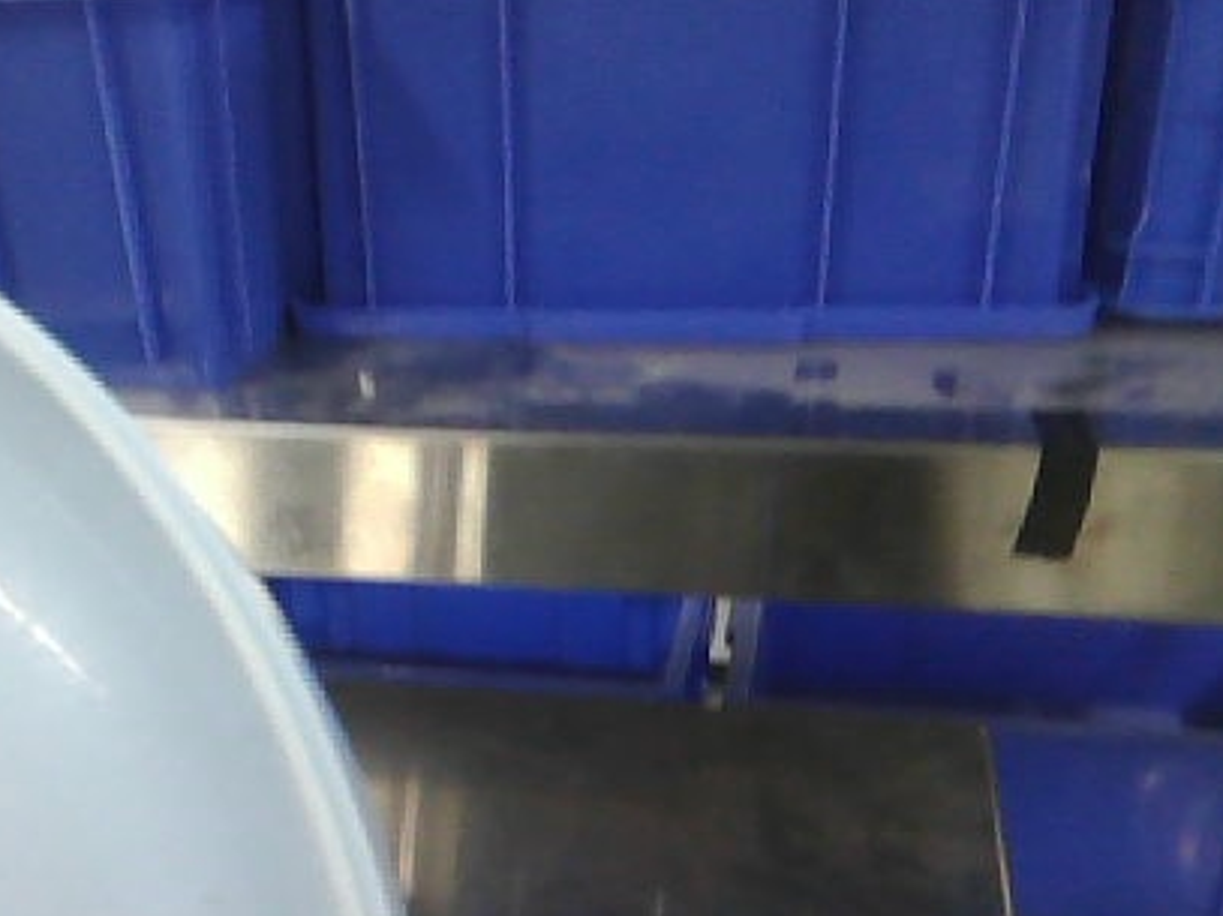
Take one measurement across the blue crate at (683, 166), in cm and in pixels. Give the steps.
Physical size ≈ 31.8 cm
Endpoints: (323, 166), (1089, 166)
Size in the image = 1089 - 323 = 766 px
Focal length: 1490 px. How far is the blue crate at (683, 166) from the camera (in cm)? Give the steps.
Depth = focal length · physical size / size in the image = 1490 · 31.8 / 766 = 61.9 cm
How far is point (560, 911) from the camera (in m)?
0.451
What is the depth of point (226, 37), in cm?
58.9
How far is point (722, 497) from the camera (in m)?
0.503
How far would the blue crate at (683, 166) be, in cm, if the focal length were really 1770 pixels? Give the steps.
Depth = focal length · physical size / size in the image = 1770 · 31.8 / 766 = 73.5 cm
